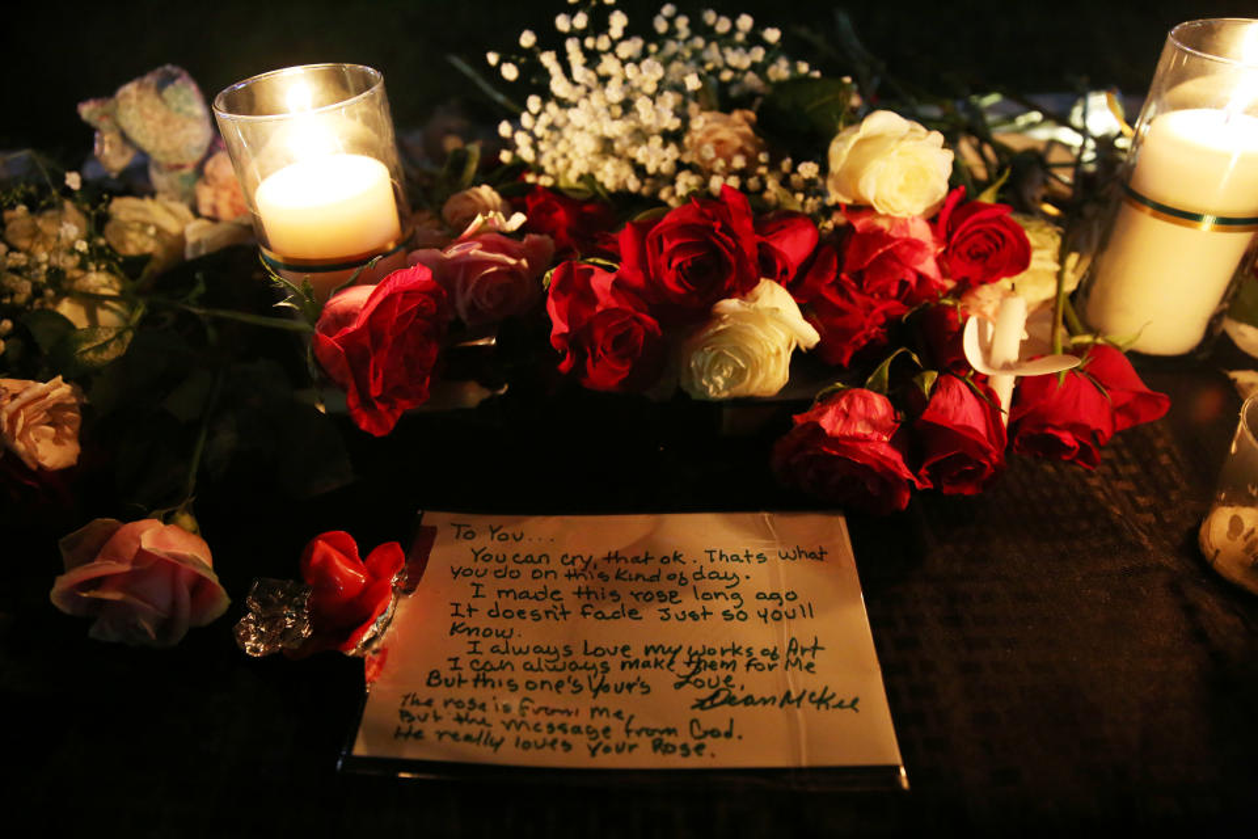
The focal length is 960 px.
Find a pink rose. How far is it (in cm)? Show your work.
Pixel: (138, 581)
Opposite edges: (66, 569), (226, 597)
Apparent size = sqrt((226 - 66)^2 + (597 - 569)^2) = 162 px
True size ≈ 6.1 cm
Depth = focal length * true size / apparent size = 960 * 6.1 / 162 = 36.1 cm
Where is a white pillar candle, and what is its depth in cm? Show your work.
Pixel: (329, 209)
Opposite edges: (258, 211), (396, 206)
Apparent size = sqrt((396 - 258)^2 + (211 - 206)^2) = 138 px
True size ≈ 6.1 cm
Depth = focal length * true size / apparent size = 960 * 6.1 / 138 = 42.4 cm
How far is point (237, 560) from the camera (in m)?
0.412
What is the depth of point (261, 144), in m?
0.425
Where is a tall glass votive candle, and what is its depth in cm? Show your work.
Pixel: (319, 172)
Opposite edges: (282, 70), (361, 279)
Apparent size = sqrt((361 - 282)^2 + (279 - 70)^2) = 223 px
True size ≈ 10.1 cm
Depth = focal length * true size / apparent size = 960 * 10.1 / 223 = 43.5 cm
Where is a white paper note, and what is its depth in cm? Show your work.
Pixel: (630, 646)
Opposite edges: (383, 650), (870, 643)
Apparent size = sqrt((870 - 383)^2 + (650 - 643)^2) = 487 px
True size ≈ 18.7 cm
Depth = focal length * true size / apparent size = 960 * 18.7 / 487 = 36.9 cm
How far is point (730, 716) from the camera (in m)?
0.343
